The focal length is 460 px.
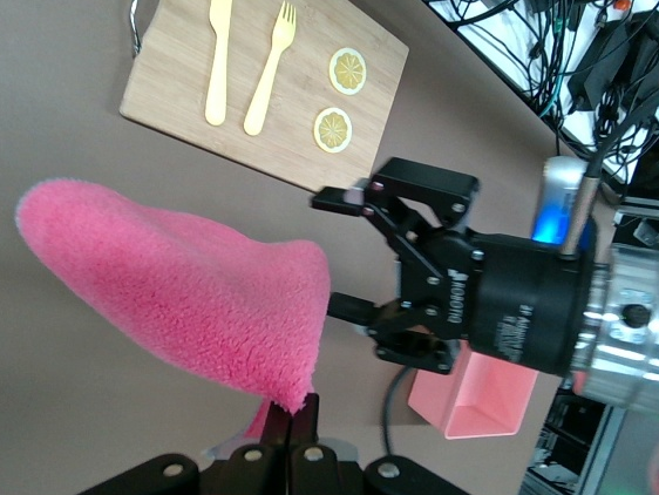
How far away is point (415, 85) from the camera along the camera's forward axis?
69.2cm

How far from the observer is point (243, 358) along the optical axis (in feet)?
0.479

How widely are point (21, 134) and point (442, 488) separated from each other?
1.547ft

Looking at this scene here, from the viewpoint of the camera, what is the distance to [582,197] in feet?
0.791

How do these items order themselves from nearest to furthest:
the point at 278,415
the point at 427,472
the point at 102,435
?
the point at 427,472 → the point at 278,415 → the point at 102,435

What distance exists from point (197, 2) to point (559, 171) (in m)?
0.407

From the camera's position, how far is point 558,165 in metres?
0.278

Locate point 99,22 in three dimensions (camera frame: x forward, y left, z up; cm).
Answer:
(43.3, 22.3, 21.8)

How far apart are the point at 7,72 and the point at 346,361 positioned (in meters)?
0.575

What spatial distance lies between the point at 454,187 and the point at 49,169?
0.391m

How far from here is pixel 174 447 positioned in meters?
0.586

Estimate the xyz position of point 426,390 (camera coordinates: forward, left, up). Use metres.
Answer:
(0.838, -0.178, -0.263)

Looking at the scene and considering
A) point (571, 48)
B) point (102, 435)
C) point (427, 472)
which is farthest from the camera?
point (571, 48)

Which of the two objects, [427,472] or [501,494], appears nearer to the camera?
[427,472]

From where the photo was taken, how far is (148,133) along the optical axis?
0.482 meters

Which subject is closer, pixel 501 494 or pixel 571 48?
pixel 571 48

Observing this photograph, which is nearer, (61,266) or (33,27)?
(61,266)

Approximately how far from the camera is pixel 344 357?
0.731 m

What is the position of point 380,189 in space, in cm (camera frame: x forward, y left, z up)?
(26.1, -2.9, 3.3)

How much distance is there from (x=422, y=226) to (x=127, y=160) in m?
0.345

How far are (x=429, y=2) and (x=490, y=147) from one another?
0.280 metres

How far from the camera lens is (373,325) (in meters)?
0.297

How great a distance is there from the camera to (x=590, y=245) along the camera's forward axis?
0.249 metres
